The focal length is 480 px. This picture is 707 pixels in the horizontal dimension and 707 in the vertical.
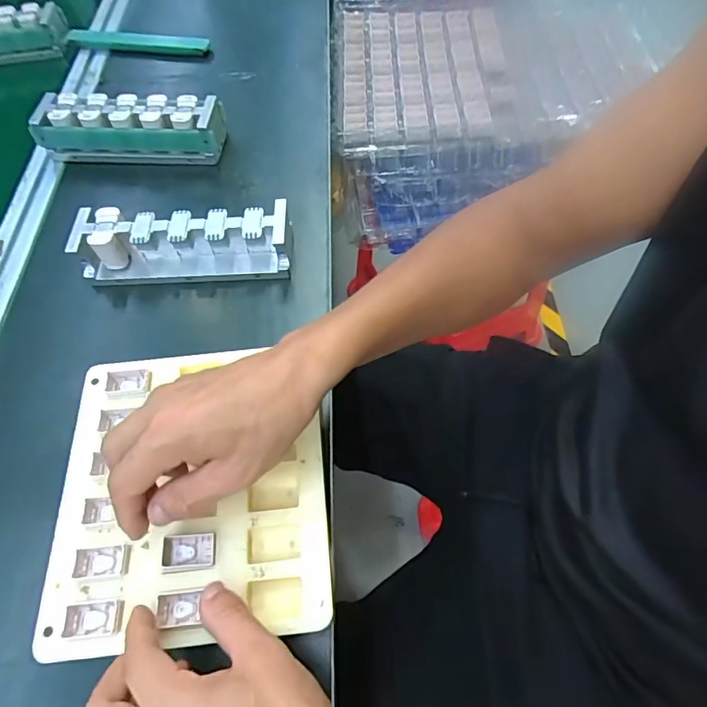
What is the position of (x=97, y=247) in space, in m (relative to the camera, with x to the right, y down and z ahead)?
(-0.223, -0.093, 0.416)

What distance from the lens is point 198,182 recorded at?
0.520m

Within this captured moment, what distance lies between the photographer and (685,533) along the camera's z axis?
267 mm

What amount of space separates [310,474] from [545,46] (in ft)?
2.566

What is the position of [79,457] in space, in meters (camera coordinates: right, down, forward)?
(-0.195, 0.074, 0.338)

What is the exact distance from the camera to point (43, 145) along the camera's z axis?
0.522 metres

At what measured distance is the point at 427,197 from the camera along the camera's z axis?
69.5cm

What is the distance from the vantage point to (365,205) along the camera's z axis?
0.709m

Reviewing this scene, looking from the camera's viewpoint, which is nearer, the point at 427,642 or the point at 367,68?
the point at 427,642

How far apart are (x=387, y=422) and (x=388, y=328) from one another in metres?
0.229

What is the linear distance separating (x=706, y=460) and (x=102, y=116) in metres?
0.602

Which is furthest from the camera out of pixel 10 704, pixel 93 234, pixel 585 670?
pixel 93 234

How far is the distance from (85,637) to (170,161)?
0.454 meters

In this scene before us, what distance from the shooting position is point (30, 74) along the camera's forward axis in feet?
2.320

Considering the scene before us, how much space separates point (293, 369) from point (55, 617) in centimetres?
21.2

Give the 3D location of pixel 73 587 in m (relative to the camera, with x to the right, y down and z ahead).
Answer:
(-0.175, 0.146, 0.297)

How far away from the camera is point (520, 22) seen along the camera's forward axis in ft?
2.604

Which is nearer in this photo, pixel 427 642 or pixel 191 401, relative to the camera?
pixel 191 401

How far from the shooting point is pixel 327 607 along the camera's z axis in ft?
0.948

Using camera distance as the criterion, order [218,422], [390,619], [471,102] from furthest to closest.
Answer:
[471,102] → [390,619] → [218,422]

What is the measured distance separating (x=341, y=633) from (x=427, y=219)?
1.812ft

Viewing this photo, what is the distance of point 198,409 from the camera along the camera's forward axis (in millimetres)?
263
